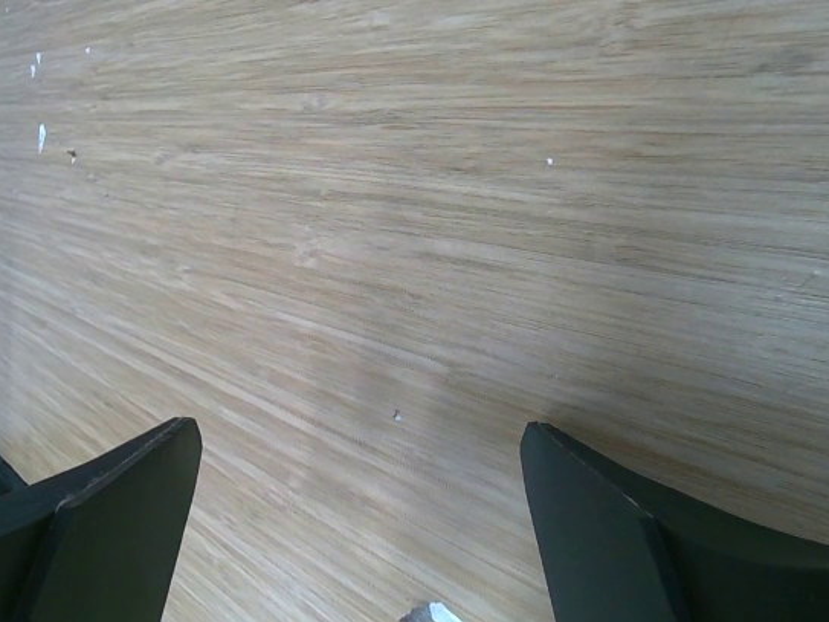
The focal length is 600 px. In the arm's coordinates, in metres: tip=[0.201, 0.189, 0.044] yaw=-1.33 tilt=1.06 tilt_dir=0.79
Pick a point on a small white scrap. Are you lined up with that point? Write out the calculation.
Small white scrap: at (440, 619)
Where the gripper would land if lowered straight down: (433, 426)
Offset right in the picture ≈ 0.001 m
Offset up in the picture ≈ -0.058 m
Picture right, in the arm's axes = (cos(yaw), sin(yaw)) = (cos(-1.33), sin(-1.33)) = (0.238, -0.971)
Picture up, in the arm's axes = (-sin(yaw), cos(yaw)) = (0.971, 0.238)
Move = offset right × picture right + offset up × picture up = 0.001 × (0.238, -0.971) + (-0.058) × (0.971, 0.238) = (-0.056, -0.015) m
Target = tip + move = (0.201, 0.189) + (-0.056, -0.015) = (0.145, 0.174) m
Length of the move = √((-0.056)² + (-0.015)²) = 0.058 m
Lined up (within 0.02 m)? 0.058 ≥ 0.02, so no
